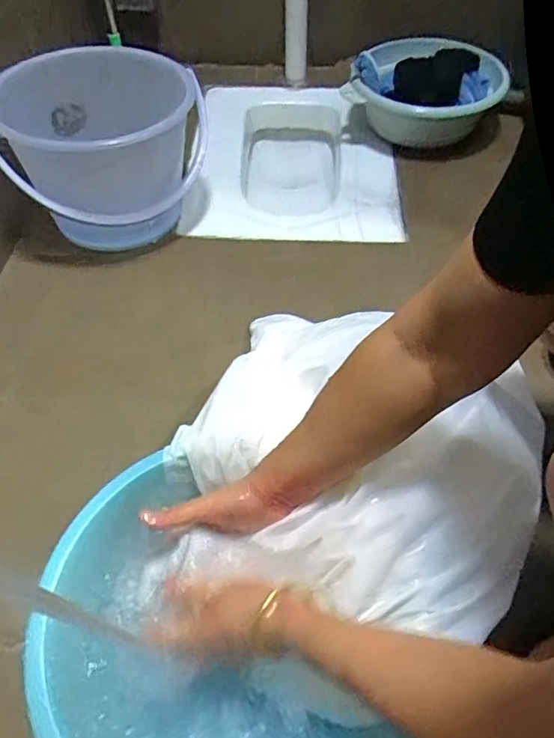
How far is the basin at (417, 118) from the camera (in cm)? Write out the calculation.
Endpoints: (346, 88), (510, 88)
Physical size: about 32.6 cm
Apparent size = 510 - 346 = 164 px
Focal length: about 550 px
Distance from the camera = focal length * physical size / apparent size = 550 * 32.6 / 164 = 109.3 cm
